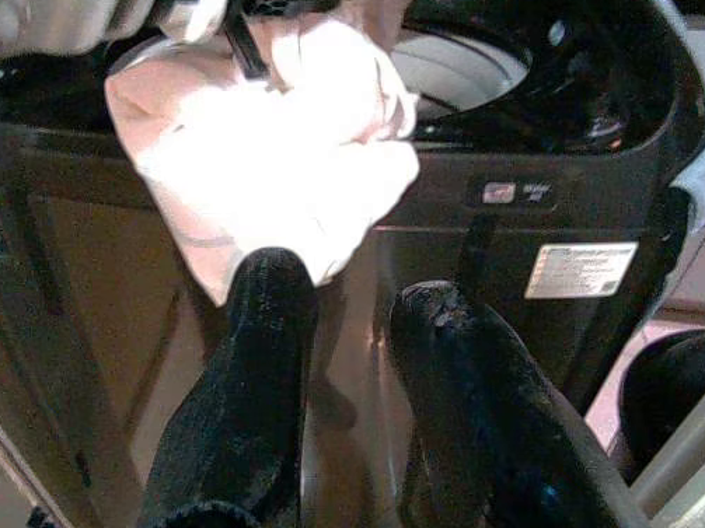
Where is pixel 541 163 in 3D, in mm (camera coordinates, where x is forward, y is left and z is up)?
(312, -101, 54)

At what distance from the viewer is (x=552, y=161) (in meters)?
0.312

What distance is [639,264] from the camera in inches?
13.92

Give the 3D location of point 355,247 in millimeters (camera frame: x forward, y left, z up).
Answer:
(319, -1, 9)

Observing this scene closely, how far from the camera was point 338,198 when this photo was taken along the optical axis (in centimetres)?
30.4

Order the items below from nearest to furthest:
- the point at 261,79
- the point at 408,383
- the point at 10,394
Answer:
the point at 408,383, the point at 261,79, the point at 10,394

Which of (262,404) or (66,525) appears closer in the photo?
(262,404)

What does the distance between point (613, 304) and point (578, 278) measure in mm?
35

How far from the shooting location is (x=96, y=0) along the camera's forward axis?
0.196 meters

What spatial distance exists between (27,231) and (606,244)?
0.368m

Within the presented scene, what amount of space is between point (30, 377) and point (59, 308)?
0.315 ft

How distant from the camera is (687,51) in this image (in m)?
0.341

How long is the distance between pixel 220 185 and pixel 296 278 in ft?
0.701

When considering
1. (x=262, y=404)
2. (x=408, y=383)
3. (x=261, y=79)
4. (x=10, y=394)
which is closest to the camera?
(x=262, y=404)

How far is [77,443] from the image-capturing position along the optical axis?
20.67 inches

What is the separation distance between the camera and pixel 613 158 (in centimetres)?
31.3

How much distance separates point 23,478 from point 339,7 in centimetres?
59.3

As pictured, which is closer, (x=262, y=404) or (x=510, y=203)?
(x=262, y=404)

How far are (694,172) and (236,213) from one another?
250 millimetres

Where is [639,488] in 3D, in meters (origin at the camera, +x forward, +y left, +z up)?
(0.456, -0.223, -0.175)

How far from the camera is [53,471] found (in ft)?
2.004

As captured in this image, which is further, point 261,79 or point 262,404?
point 261,79

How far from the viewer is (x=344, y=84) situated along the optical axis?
0.294m
